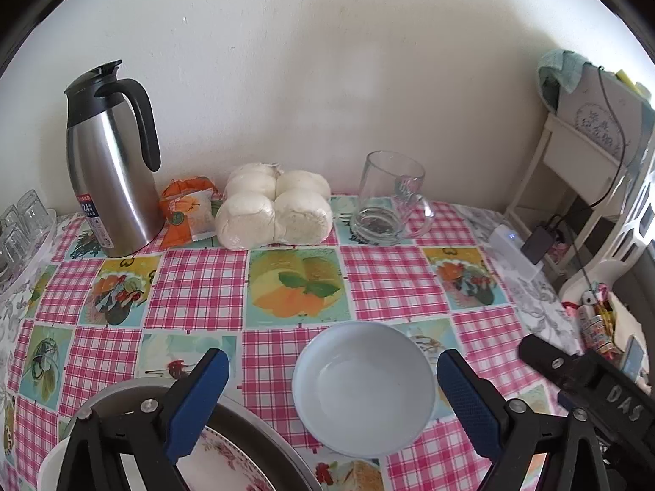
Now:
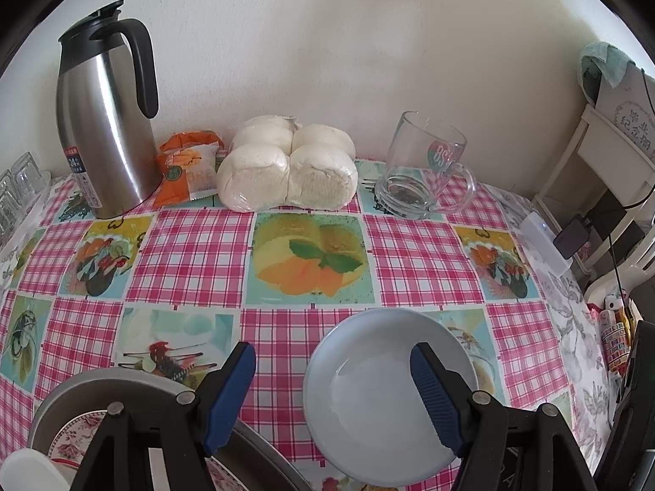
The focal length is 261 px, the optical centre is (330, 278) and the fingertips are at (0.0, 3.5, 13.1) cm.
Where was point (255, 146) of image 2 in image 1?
[245, 195]
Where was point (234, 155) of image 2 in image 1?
[228, 203]
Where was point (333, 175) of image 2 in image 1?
[310, 216]
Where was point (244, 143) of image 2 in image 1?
[235, 192]
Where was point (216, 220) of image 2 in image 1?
[216, 258]
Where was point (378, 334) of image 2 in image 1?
[351, 343]
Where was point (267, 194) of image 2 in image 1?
[258, 235]
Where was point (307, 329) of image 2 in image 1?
[296, 344]
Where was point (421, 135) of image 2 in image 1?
[385, 174]
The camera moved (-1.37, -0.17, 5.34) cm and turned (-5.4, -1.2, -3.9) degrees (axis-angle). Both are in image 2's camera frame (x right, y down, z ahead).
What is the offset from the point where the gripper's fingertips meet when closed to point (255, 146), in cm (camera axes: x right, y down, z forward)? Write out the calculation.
In image 1: (245, 195)
Lens distortion: too large to triangulate
Depth by eye ~ 22.7 cm
Right of the camera ~ -7.5 cm
Down from the camera ~ -13.1 cm
Offset = (right, down, depth) - fingertips = (-7.5, -13.1, 22.7) - (0.0, 3.5, 13.1) = (-7.5, -16.6, 9.6) cm
Between the fingers? no
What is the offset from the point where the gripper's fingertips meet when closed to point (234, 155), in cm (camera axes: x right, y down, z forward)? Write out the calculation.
In image 1: (228, 203)
Lens distortion: too large to triangulate
Depth by eye ~ 22.2 cm
Right of the camera ~ -9.4 cm
Down from the camera ~ -12.0 cm
Offset = (right, down, depth) - fingertips = (-9.4, -12.0, 22.2) - (0.0, 3.5, 13.1) = (-9.4, -15.5, 9.1) cm
Between the fingers? no
